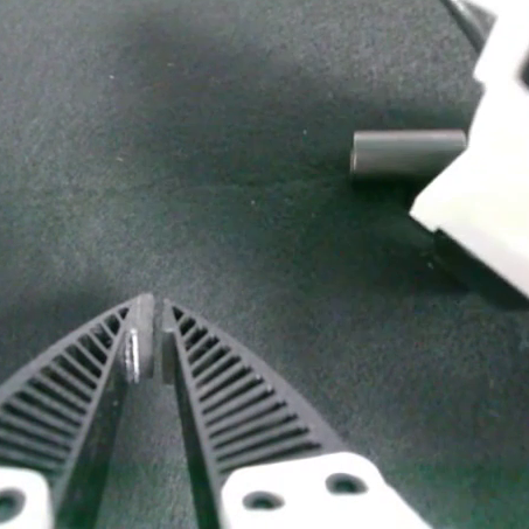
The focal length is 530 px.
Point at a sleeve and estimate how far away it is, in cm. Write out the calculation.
Pixel: (405, 152)
Edges: (408, 131), (408, 182)
Span in the image = 182 − 131 = 51 px
True span ≈ 1.7 cm
Distance from the camera = focal length × true span / span in the image = 530 × 1.7 / 51 = 17.7 cm
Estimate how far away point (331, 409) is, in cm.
15.8
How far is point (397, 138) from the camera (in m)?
0.172
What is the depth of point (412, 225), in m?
0.175
